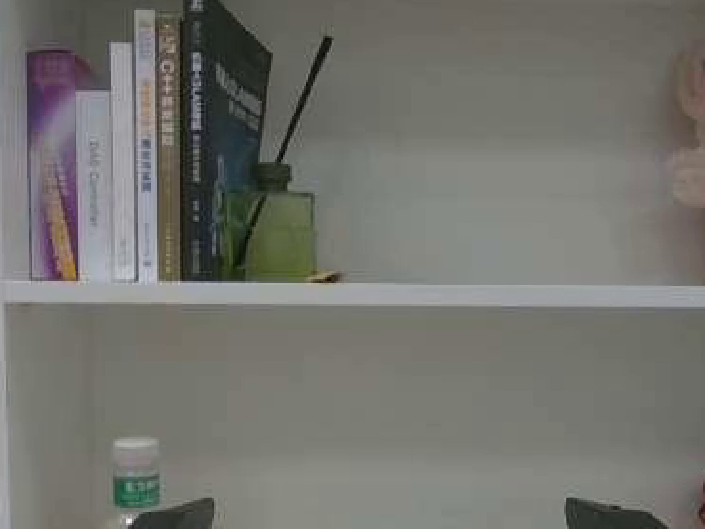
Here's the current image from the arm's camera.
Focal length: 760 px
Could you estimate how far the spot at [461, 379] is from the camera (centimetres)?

Close to 87.8 centimetres.

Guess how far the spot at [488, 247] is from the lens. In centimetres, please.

Somewhere near 88.2 centimetres.

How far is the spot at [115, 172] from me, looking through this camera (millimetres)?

I'd say 677 millimetres.

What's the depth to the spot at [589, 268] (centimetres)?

Close to 88.7 centimetres.

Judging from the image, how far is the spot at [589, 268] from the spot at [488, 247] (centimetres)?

roughly 12.3 centimetres

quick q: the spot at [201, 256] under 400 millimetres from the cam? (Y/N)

N.

